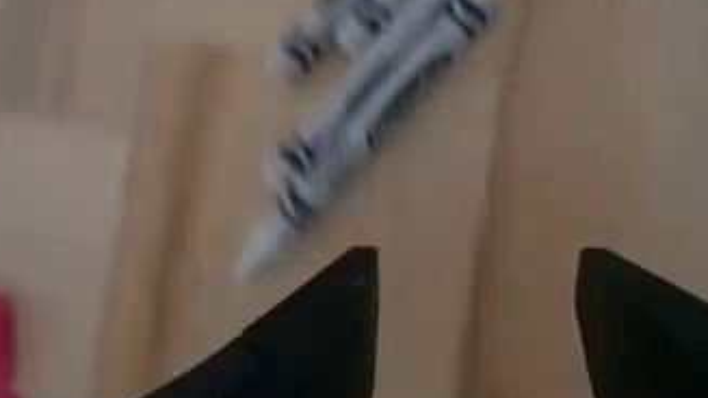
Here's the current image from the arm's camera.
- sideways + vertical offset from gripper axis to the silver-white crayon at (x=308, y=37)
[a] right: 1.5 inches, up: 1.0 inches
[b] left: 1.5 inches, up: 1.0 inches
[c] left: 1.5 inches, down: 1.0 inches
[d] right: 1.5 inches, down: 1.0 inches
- b
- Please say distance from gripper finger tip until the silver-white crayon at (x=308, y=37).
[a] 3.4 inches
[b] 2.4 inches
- a
